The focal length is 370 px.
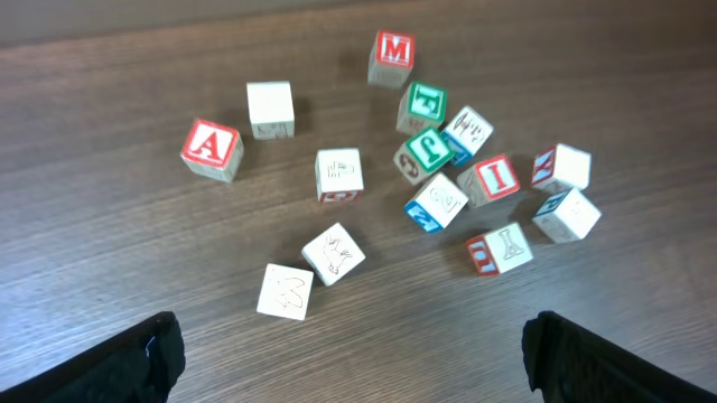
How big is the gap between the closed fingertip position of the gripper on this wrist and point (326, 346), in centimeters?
17.0

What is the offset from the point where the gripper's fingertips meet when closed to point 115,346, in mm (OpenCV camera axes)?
(-48, -5, -23)

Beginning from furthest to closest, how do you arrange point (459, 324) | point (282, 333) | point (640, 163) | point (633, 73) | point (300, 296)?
point (633, 73) → point (640, 163) → point (459, 324) → point (282, 333) → point (300, 296)

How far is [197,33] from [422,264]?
0.258 metres

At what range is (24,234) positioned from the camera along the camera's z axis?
23.5cm

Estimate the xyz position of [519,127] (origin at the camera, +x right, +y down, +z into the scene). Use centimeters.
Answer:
(14.4, -6.7, 32.5)

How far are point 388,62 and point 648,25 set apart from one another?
12.48 inches

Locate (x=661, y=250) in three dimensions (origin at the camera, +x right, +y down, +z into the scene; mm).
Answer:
(268, 43, 318)

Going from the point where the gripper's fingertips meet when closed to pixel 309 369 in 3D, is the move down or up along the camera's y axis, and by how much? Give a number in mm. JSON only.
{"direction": "down", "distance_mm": 80}

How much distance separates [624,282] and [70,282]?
418 mm

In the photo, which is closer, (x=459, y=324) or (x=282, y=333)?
(x=282, y=333)

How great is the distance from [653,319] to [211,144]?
0.374 metres

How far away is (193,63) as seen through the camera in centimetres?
28.5

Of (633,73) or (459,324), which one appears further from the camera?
(633,73)

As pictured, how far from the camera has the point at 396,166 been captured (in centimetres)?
29.4

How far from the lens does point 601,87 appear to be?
353mm

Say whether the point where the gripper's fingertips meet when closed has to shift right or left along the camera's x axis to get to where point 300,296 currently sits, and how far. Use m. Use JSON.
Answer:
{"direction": "left", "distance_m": 0.035}

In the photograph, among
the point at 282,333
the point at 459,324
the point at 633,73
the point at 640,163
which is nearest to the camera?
the point at 282,333

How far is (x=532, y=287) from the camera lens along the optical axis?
288mm

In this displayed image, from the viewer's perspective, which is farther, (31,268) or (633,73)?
(633,73)

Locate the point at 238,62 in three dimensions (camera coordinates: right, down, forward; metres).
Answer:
(-0.097, -0.113, 0.292)

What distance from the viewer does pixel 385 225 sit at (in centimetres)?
28.0

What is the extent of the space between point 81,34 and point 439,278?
331 millimetres

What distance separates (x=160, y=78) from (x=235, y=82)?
0.183 ft

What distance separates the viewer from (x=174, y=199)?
0.257 metres

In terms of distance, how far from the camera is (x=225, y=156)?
0.242 m

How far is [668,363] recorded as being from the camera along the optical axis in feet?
0.959
